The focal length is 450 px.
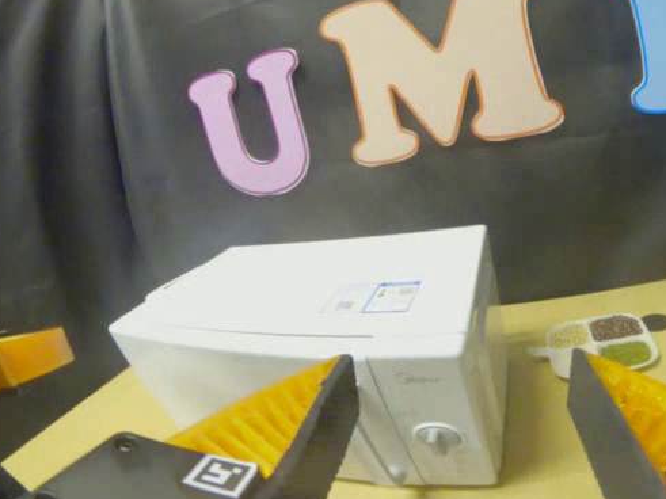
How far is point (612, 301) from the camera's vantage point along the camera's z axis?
0.630 meters

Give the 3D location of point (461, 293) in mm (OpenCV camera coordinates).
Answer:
(113, 47, 375)

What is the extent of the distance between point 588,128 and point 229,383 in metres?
0.626

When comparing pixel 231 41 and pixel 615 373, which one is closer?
pixel 615 373

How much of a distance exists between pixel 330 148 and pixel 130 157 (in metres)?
0.533

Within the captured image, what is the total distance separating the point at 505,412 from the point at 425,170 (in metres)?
0.443

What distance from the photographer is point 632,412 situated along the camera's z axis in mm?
89

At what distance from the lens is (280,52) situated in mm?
690

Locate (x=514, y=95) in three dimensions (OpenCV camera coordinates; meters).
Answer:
(0.267, -0.262, 0.570)

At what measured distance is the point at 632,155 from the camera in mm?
541

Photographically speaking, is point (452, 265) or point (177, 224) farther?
point (177, 224)

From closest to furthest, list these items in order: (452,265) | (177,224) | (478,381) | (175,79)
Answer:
1. (478,381)
2. (452,265)
3. (175,79)
4. (177,224)

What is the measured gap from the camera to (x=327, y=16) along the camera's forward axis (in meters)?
0.629

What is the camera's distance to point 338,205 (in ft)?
2.559

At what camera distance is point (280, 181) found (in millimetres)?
805

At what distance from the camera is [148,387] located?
49.2cm

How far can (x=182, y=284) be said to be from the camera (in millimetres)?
576

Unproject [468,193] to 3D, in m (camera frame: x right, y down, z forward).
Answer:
(0.220, -0.103, 0.676)

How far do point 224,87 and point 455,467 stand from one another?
769mm

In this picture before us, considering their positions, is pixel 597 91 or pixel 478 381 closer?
pixel 478 381

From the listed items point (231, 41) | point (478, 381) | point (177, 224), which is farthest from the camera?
point (177, 224)

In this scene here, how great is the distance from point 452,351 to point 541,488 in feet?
0.850

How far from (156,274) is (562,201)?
956mm
